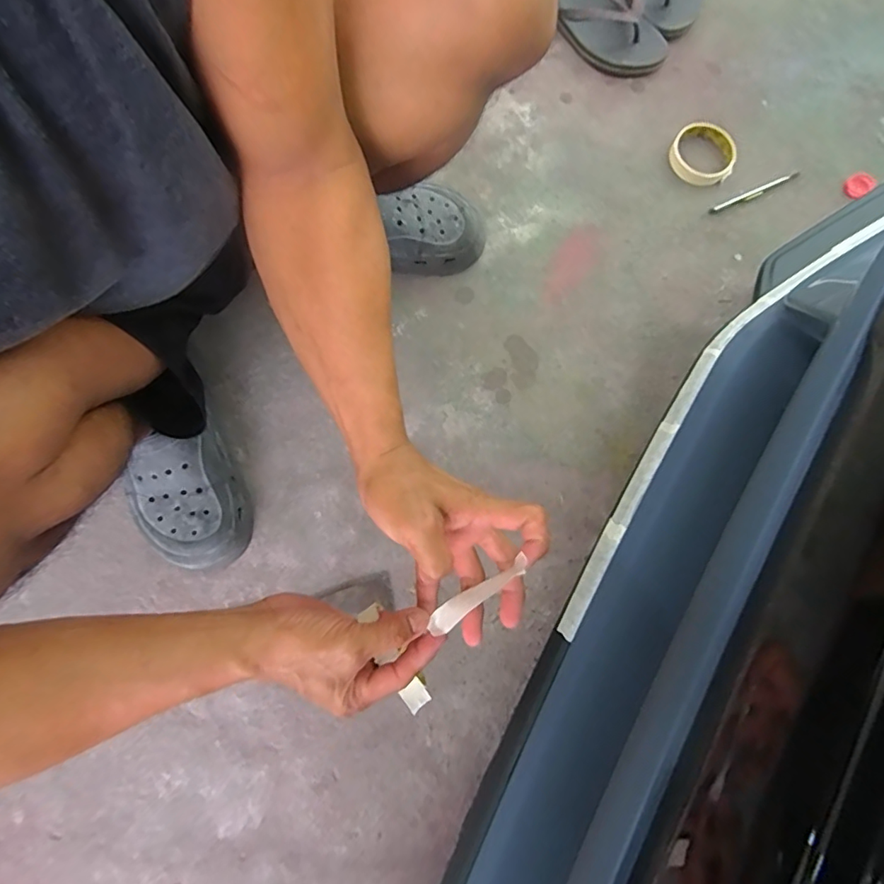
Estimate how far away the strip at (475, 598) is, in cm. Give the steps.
Edge pixels: (427, 632), (525, 556)
True size ≈ 8.8 cm
Size in pixels = √((525 - 427)² + (632 - 556)²) = 124 px
Focal length ≈ 510 px
Distance from the camera = focal length × true size / size in pixels = 510 × 8.8 / 124 = 36.2 cm
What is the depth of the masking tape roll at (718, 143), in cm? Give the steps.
Edge pixels: (667, 154), (737, 154)
True size ≈ 9.6 cm
Size in pixels = 737 - 667 = 70 px
Distance from the camera = focal length × true size / size in pixels = 510 × 9.6 / 70 = 69.9 cm
